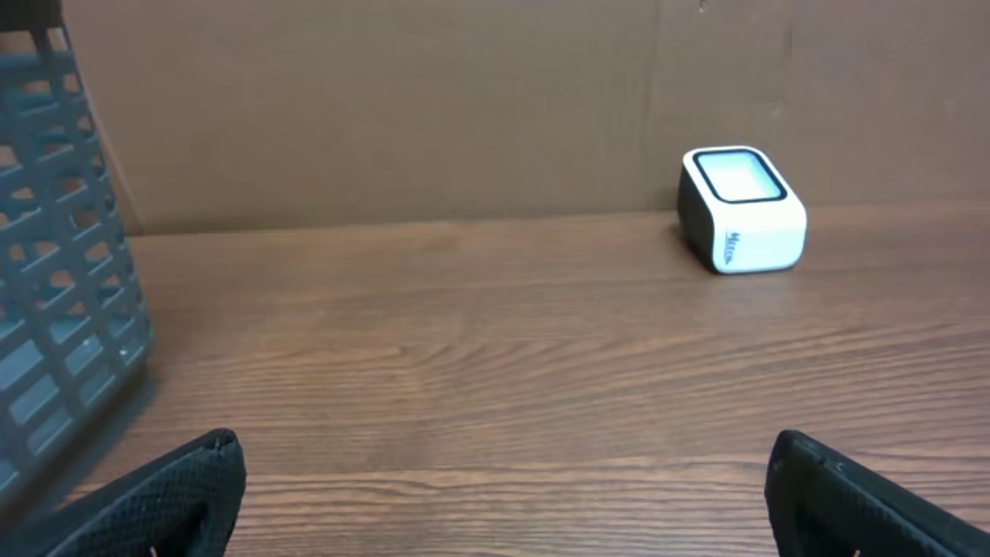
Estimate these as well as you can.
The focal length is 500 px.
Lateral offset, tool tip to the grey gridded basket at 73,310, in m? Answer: 0.236 m left
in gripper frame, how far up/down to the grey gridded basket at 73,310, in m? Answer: 0.064 m down
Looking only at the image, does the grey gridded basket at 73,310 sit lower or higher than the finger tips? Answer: higher
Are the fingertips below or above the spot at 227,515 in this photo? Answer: above
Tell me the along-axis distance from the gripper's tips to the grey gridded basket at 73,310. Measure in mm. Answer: 170 mm
